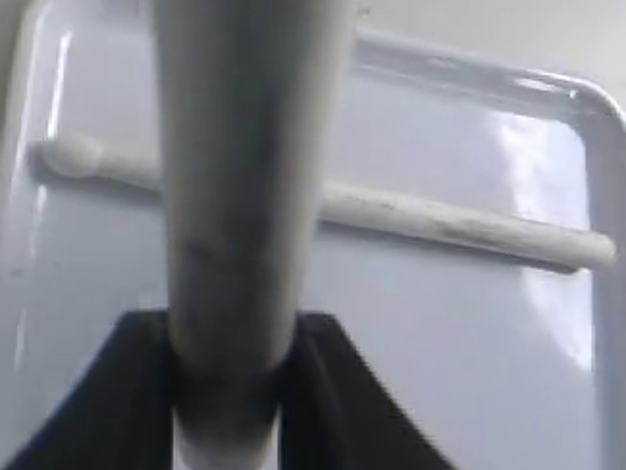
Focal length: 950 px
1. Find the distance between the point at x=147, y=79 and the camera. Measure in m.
I'd estimate 0.323 m.
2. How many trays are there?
Just one tray.
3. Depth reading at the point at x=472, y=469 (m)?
Roughly 0.352 m.
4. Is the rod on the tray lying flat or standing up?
It is lying flat.
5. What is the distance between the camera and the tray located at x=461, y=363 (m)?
Estimated at 0.359 m.
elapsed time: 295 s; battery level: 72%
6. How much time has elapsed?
295 seconds have elapsed.
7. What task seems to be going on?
Handling pale rods over a tray.
